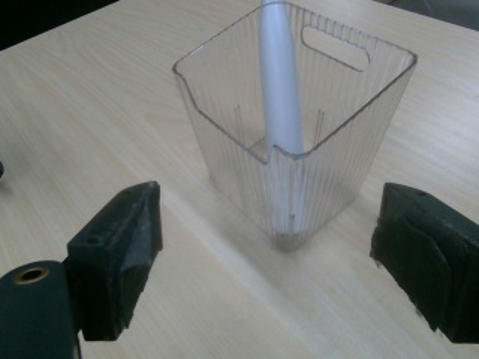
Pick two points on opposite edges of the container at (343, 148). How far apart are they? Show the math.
Real size ≈ 13.6 cm
Edges: (174, 73), (371, 160)
Size in the image = sqrt((371 - 174)^2 + (160 - 73)^2) = 215 px
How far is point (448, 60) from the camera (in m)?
0.353
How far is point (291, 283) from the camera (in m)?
0.218
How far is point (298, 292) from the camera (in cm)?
21.4
